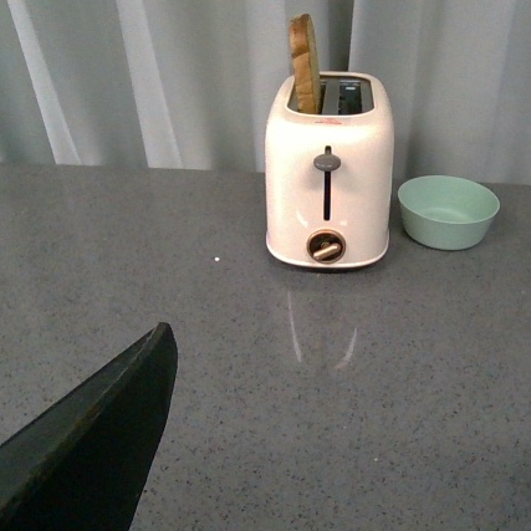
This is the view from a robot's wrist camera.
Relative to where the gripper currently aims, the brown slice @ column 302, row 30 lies 3 cm left and 0 cm up.
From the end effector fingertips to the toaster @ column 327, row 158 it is 35 cm.
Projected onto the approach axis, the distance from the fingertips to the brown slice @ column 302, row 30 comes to 45 cm.
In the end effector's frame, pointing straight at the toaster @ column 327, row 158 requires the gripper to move down.
